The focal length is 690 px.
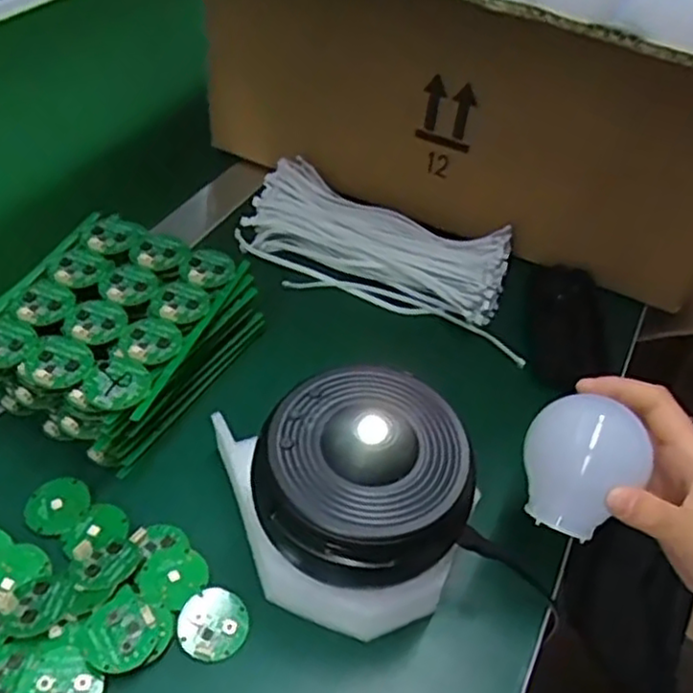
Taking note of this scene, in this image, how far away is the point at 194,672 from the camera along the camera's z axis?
34.2 cm

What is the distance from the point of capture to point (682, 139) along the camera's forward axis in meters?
0.387

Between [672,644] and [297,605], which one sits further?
[672,644]

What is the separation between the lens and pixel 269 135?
0.573 m

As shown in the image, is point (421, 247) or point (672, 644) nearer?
point (421, 247)

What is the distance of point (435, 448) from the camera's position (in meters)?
0.333

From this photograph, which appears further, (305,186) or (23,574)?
(305,186)

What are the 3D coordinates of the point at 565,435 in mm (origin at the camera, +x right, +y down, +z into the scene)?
(106, 43, 333)

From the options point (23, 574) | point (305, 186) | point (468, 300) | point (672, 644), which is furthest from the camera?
point (672, 644)

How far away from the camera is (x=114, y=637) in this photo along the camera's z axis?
33.8 centimetres

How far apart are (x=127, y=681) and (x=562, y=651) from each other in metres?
0.484

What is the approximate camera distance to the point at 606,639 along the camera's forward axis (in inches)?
25.97

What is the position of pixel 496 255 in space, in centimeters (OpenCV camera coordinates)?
(10.8, -6.6, 49.6)

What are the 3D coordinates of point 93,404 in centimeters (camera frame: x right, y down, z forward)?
(-13.5, 3.1, 37.2)

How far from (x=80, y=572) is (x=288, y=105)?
35.7cm

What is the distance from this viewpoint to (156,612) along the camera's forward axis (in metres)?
0.349

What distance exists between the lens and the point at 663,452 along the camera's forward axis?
0.343m

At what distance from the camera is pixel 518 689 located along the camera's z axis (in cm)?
35.2

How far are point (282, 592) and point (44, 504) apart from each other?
0.475ft

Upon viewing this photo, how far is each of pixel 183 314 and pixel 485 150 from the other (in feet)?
0.819

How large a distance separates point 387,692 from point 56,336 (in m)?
0.263

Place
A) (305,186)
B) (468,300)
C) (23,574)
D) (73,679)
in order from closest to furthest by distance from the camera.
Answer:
(73,679) < (23,574) < (468,300) < (305,186)

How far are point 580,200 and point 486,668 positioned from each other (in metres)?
0.328
